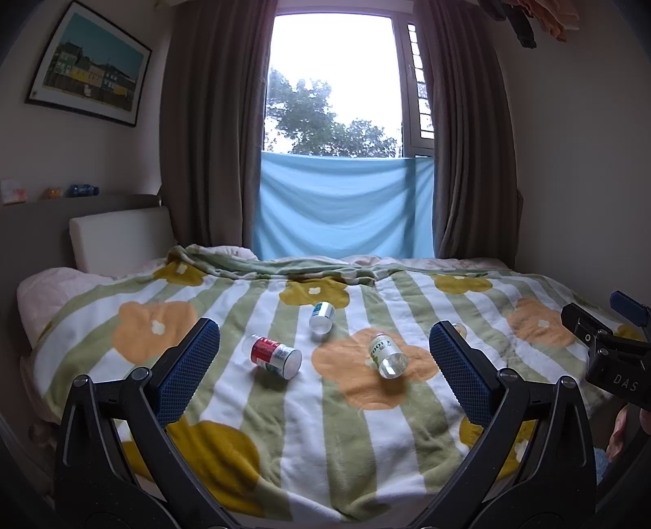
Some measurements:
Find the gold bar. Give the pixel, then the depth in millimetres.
No gold bar in this image.
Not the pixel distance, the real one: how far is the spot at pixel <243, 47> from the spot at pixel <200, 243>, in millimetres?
About 1175 mm.
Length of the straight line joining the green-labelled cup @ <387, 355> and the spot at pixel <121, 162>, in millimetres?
About 1418 mm.
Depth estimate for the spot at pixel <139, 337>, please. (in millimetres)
About 458 mm.
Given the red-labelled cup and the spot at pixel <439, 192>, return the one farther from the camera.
The spot at pixel <439, 192>.
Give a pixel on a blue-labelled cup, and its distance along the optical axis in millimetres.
<322, 316>, 640 mm
